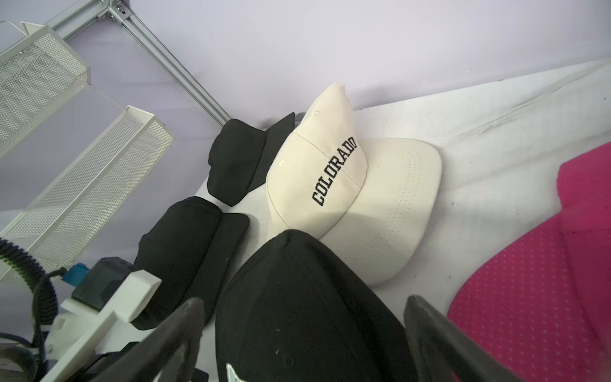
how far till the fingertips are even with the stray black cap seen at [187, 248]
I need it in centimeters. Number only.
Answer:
21.0
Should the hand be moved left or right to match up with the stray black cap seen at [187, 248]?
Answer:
left
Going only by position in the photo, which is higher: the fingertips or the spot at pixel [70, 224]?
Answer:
the spot at pixel [70, 224]
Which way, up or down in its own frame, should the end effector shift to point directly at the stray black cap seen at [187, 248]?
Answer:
down
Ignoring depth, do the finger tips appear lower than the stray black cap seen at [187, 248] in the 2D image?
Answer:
yes
